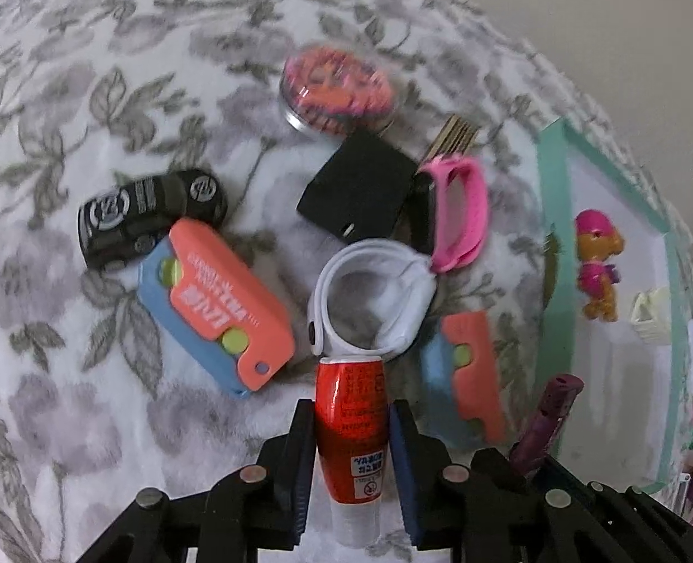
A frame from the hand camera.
Q: what depth is point 170,77 at
Round it. Say it as you would aloud.
A: sixteen centimetres
Q: Report the depth value at point 151,516. Round it. Say it as you would aloud.
A: five centimetres
Q: Which of point 303,380 or point 163,545 is the shorter distance from the camera?
A: point 163,545
